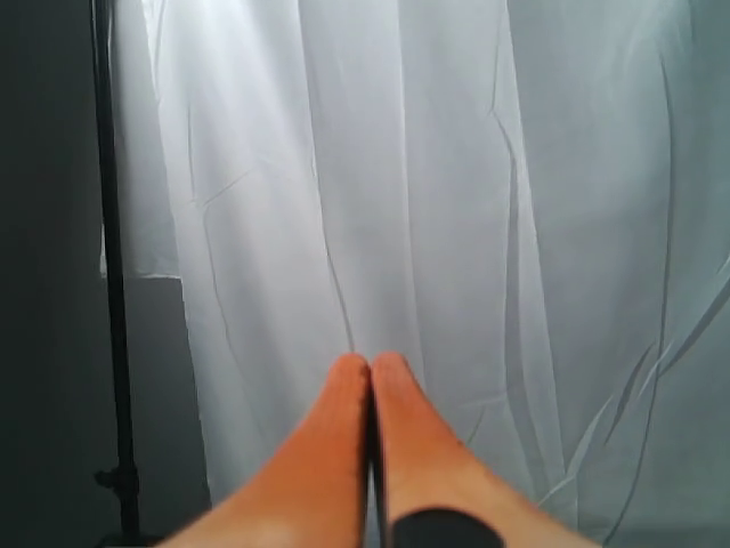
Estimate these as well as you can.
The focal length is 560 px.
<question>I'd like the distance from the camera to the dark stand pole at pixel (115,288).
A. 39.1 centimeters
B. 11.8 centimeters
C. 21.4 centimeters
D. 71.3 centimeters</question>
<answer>D</answer>
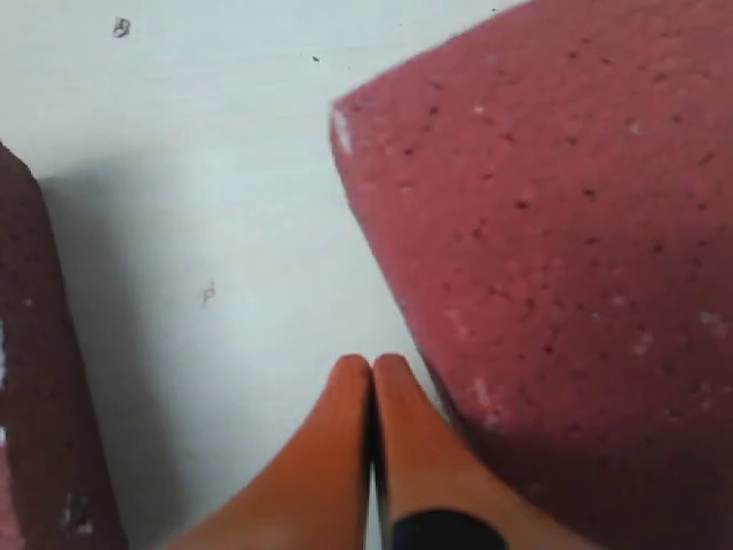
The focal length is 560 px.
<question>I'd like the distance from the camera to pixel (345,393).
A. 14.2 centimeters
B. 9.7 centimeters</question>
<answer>B</answer>
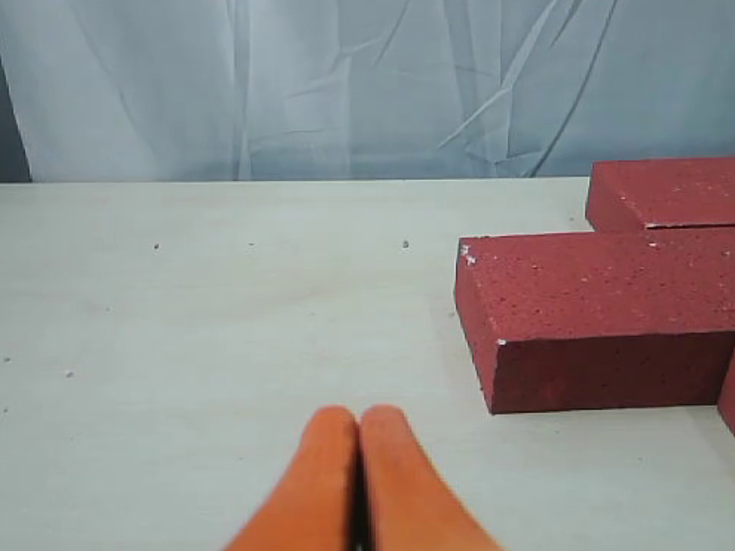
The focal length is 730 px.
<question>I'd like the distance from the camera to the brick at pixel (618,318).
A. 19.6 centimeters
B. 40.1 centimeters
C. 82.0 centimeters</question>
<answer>B</answer>
